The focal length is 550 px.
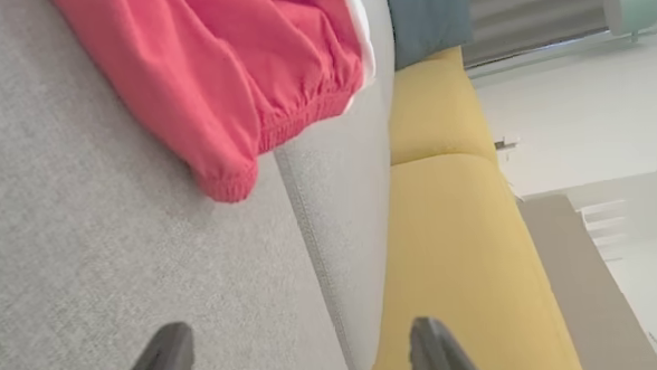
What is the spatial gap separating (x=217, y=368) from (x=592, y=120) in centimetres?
256.5

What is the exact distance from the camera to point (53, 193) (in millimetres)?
178

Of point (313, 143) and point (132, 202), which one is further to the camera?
point (313, 143)

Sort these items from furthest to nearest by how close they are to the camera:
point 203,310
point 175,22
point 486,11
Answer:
point 486,11, point 203,310, point 175,22

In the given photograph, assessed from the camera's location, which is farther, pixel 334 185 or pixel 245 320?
pixel 334 185

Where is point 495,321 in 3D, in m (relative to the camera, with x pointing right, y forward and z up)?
(0.298, 0.963, -0.242)

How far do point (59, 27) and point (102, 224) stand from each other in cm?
7.3

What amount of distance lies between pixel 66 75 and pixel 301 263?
0.871ft

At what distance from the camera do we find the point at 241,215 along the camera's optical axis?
0.322 meters

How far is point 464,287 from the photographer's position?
1.077m

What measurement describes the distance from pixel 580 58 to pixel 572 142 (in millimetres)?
1233

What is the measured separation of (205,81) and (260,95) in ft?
0.173

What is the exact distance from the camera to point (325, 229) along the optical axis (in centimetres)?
69.0

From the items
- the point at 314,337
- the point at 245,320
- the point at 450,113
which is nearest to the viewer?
the point at 245,320

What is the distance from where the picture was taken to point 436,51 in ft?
9.367

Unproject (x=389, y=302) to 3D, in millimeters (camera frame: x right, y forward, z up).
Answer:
(121, 1075, -233)

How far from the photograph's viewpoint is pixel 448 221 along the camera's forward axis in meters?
1.339

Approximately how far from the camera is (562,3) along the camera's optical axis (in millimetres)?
3636

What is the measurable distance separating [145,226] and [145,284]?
25 millimetres

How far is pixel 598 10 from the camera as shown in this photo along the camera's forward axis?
364.1 cm

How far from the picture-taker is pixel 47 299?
0.163 meters

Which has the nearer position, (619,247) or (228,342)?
(228,342)

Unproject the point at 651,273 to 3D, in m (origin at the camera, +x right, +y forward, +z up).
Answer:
(1.102, 1.880, -0.300)
